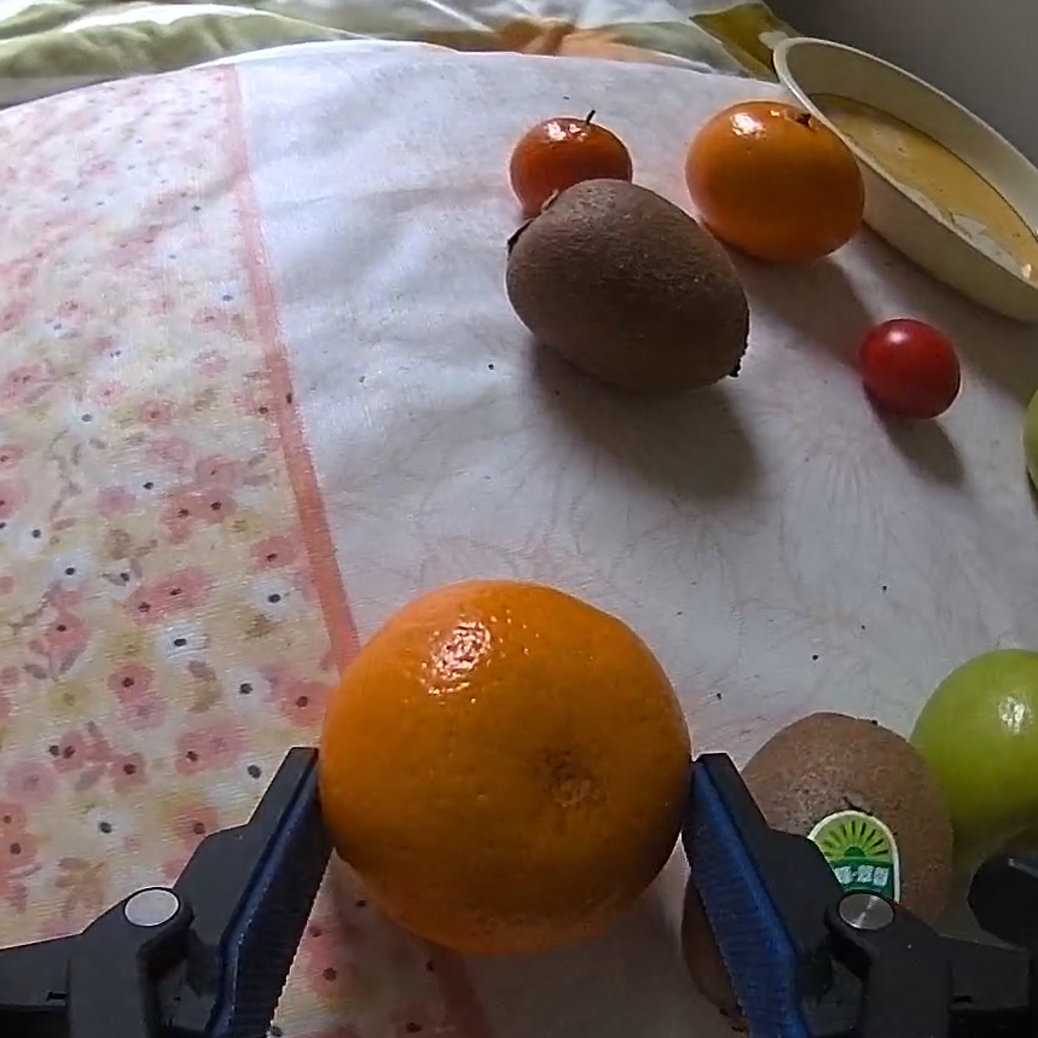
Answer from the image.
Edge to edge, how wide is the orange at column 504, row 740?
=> ~5.4 centimeters.
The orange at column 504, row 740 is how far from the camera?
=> ~9.2 centimeters.
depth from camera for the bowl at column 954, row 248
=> ~22.0 centimeters.
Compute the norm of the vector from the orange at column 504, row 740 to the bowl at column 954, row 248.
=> ~25.2 centimeters.
